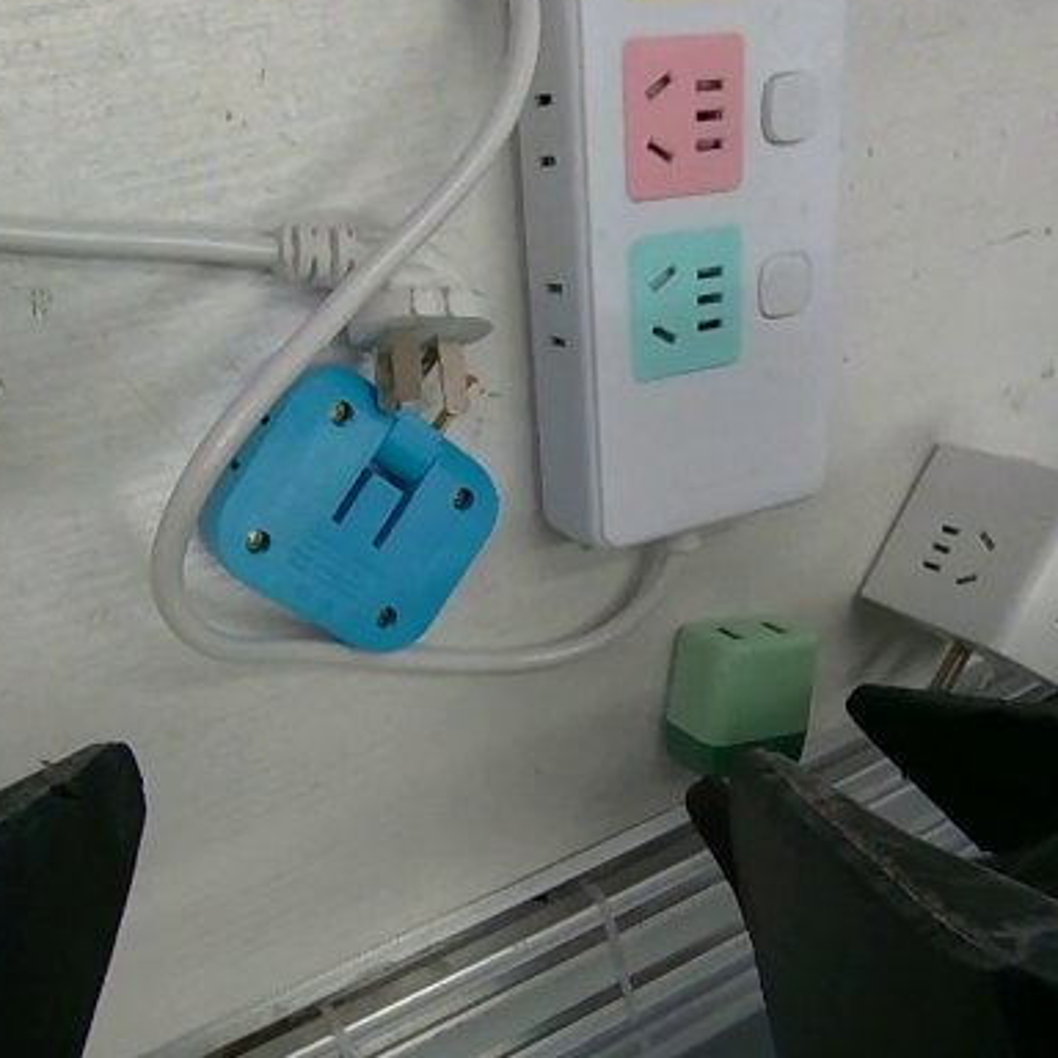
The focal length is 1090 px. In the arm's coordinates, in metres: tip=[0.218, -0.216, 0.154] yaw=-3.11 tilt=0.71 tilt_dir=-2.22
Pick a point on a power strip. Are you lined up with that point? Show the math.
Power strip: pixel (684, 111)
Where the gripper would land, going straight down: (182, 550)
Gap right in the picture ≈ 0.116 m
Gap up in the picture ≈ 0.098 m
Picture right, in the arm's axes = (cos(yaw), sin(yaw)) = (cos(-3.11), sin(-3.11)) = (-1.000, -0.032)
Picture up, in the arm's axes = (-sin(yaw), cos(yaw)) = (0.032, -1.000)
Move = gap right × picture right + gap up × picture up = 0.116 × (-1.000, -0.032) + 0.098 × (0.032, -1.000) = (-0.113, -0.102) m
Target = tip + move = (0.218, -0.216) + (-0.113, -0.102) = (0.105, -0.318) m
Length of the move = √((-0.113)² + (-0.102)²) = 0.152 m
Lined up (within 0.02 m)? 0.152 ≥ 0.02, so no
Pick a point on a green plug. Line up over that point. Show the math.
Green plug: pixel (745, 670)
Where the gripper would land, going straight down: (182, 550)
Gap right in the picture ≈ 0.158 m
Gap up in the picture ≈ -0.052 m
Picture right, in the arm's axes = (cos(yaw), sin(yaw)) = (cos(-3.11), sin(-3.11)) = (-1.000, -0.032)
Picture up, in the arm's axes = (-sin(yaw), cos(yaw)) = (0.032, -1.000)
Move = gap right × picture right + gap up × picture up = 0.158 × (-1.000, -0.032) + (-0.052) × (0.032, -1.000) = (-0.160, 0.047) m
Target = tip + move = (0.218, -0.216) + (-0.160, 0.047) = (0.058, -0.169) m
Length of the move = √((-0.160)² + 0.047²) = 0.167 m
Lined up before the move (within 0.02 m)? 0.167 ≥ 0.02, so no
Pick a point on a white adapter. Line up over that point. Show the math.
White adapter: pixel (1015, 557)
Where the gripper would land, going straight down: (182, 550)
Gap right in the picture ≈ 0.239 m
Gap up in the picture ≈ -0.020 m
Picture right, in the arm's axes = (cos(yaw), sin(yaw)) = (cos(-3.11), sin(-3.11)) = (-1.000, -0.032)
Picture up, in the arm's axes = (-sin(yaw), cos(yaw)) = (0.032, -1.000)
Move = gap right × picture right + gap up × picture up = 0.239 × (-1.000, -0.032) + (-0.020) × (0.032, -1.000) = (-0.240, 0.012) m
Target = tip + move = (0.218, -0.216) + (-0.240, 0.012) = (-0.022, -0.204) m
Length of the move = √((-0.240)² + 0.012²) = 0.240 m
Lined up before the move (within 0.02 m)? 0.240 ≥ 0.02, so no
